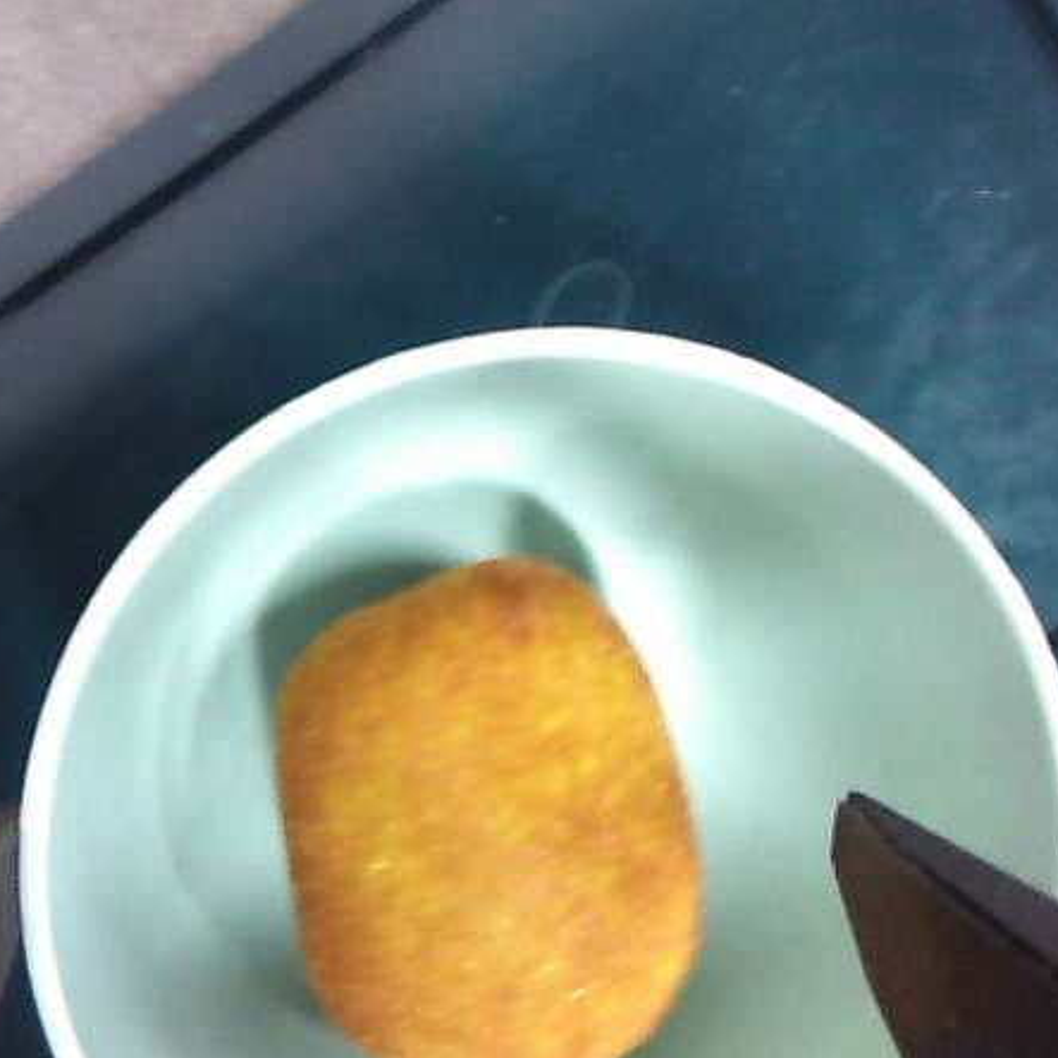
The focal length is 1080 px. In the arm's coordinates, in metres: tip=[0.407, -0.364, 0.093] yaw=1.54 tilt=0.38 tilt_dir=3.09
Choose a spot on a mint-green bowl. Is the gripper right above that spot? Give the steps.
Mint-green bowl: at (837, 634)
Where the gripper would land: (445, 804)
Error right in the image ≈ 0.058 m
Error up in the image ≈ 0.021 m
Image right, in the arm's axes = (cos(yaw), sin(yaw)) = (cos(1.54), sin(1.54)) = (0.031, 1.000)
Image up, in the arm's axes = (-sin(yaw), cos(yaw)) = (-1.000, 0.031)
Move = error right × image right + error up × image up = 0.058 × (0.031, 1.000) + 0.021 × (-1.000, 0.031) = (-0.019, 0.059) m
New position = tip + move = (0.407, -0.364) + (-0.019, 0.059) = (0.388, -0.305) m
Distance to move = √((-0.019)² + 0.059²) = 0.062 m
Lined up (within 0.02 m)? 0.062 ≥ 0.02, so no
